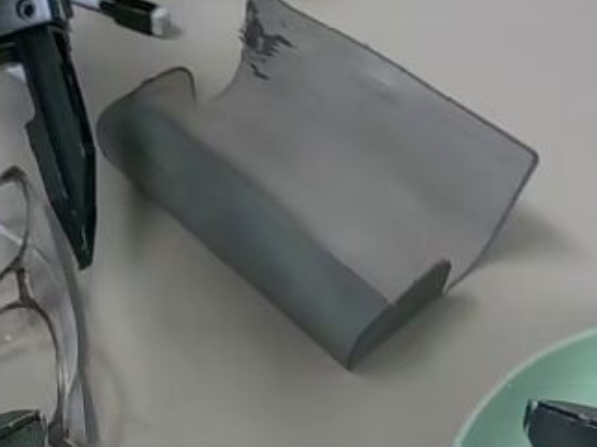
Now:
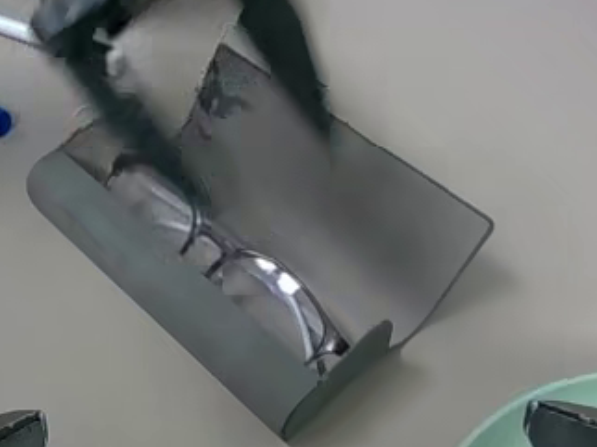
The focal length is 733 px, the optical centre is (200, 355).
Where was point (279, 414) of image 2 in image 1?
[344, 343]
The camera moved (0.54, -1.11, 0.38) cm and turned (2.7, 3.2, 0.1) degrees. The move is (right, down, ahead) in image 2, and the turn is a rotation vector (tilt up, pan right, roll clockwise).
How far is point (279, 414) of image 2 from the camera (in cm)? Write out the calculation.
Same point in image 1: (344, 343)
Lens distortion: small
With the camera's turn undone = (344, 343) rotated by (-2.7, -3.2, -0.1) degrees = (302, 377)
Parallax in y = 377 − 414 = -37 px
Pixels from centre = 377 − 355 = 22 px
Depth = (focal length × move down − pixels from centre × move ahead) ÷ parallax = (733 × (-1.11) − 22 × 0.38) ÷ (-37) = (-813.63 − 8.36) ÷ (-37) = -821.99 ÷ (-37) = 22.2 cm
